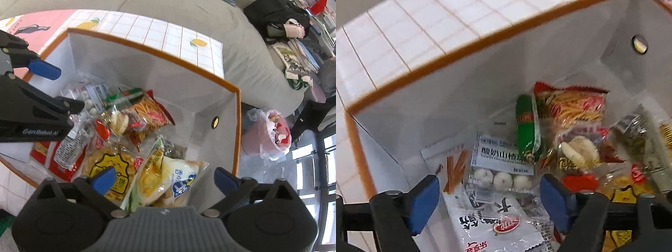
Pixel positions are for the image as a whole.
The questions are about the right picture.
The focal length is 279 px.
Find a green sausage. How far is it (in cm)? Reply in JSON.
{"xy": [528, 131], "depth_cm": 23.8}
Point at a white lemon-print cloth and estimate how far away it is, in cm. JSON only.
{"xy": [421, 25], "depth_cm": 37.9}
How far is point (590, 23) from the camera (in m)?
0.251
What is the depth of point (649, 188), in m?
0.214
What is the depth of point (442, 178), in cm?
24.8
